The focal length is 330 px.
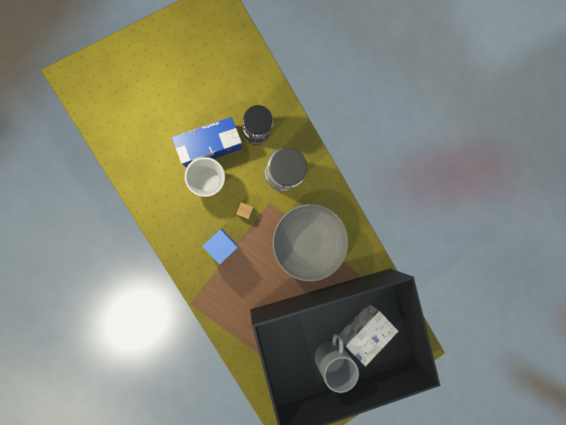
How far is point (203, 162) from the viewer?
0.768 meters

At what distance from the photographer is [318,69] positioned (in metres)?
1.478

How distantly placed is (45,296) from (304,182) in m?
1.183

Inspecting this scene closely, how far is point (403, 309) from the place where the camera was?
0.848m

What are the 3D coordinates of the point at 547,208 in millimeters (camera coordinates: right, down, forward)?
(1287, -19, 1619)

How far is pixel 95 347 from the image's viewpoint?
4.432 feet

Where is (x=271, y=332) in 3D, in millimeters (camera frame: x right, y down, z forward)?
(-28, 300, 835)

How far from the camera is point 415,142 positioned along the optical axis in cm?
153.4

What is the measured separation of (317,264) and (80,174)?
1077 mm

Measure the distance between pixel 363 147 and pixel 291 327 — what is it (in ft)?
3.102

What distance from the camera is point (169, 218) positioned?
809 mm

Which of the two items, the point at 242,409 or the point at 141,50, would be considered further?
the point at 242,409

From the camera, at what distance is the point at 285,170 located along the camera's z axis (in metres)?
0.715

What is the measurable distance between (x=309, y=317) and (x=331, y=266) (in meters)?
0.143

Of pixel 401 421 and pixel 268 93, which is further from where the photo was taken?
pixel 401 421

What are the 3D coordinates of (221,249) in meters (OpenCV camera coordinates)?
(-0.138, 0.082, 0.747)

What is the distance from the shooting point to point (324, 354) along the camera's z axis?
2.623 ft

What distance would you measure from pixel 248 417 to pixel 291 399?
2.407 feet

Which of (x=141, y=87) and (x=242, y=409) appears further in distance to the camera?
(x=242, y=409)

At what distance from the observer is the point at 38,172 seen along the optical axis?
132.8 cm

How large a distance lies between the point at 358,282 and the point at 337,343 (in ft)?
0.554
